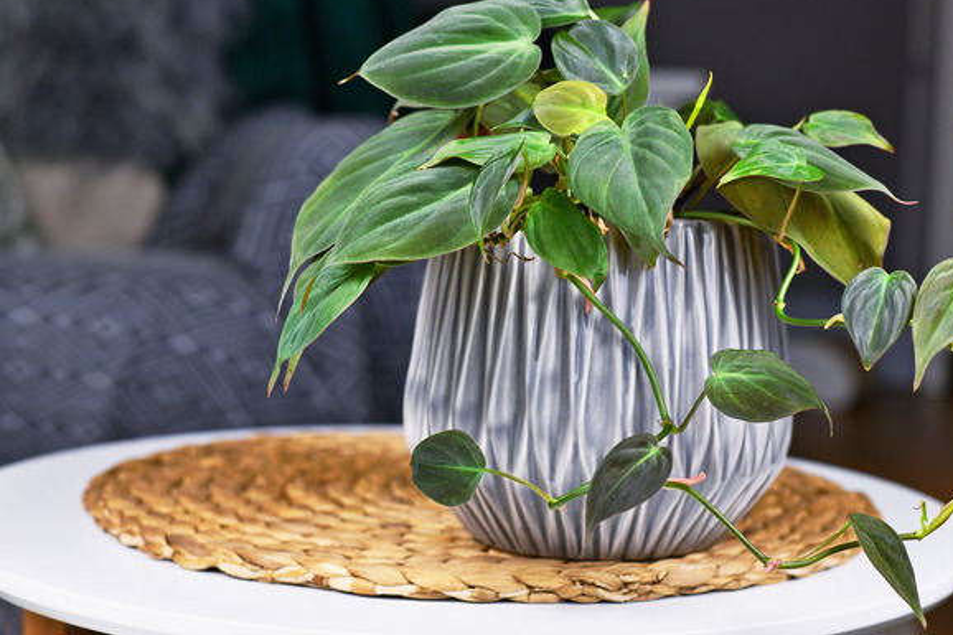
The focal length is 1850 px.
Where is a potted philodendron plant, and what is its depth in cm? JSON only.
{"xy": [605, 284], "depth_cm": 81.9}
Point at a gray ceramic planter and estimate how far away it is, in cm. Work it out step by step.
Position in the image: (596, 386)
Edges: (408, 406), (783, 353)
Size in pixels = √((783 - 408)² + (406 - 353)²) = 379 px
Actual size ≈ 16.9 cm
Distance = focal length · actual size / size in pixels = 1850 · 16.9 / 379 = 82.5 cm
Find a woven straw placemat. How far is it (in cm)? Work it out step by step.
Position in the image: (408, 531)
Edges: (84, 498), (843, 558)
Size in pixels = √((843 - 84)² + (558 - 498)²) = 761 px
Actual size ≈ 36.8 cm
Distance = focal length · actual size / size in pixels = 1850 · 36.8 / 761 = 89.5 cm
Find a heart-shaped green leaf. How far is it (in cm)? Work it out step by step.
Position in the image: (361, 175)
Edges: (282, 287), (455, 111)
Size in pixels = √((455 - 282)² + (287 - 111)²) = 247 px
Actual size ≈ 11.2 cm
Distance = focal length · actual size / size in pixels = 1850 · 11.2 / 247 = 83.9 cm
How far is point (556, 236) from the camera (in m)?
0.773
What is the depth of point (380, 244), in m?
0.767
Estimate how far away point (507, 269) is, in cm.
82.4
